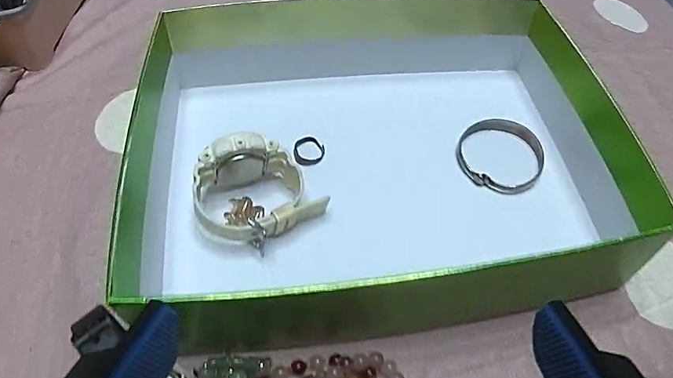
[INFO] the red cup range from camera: no red cup visible
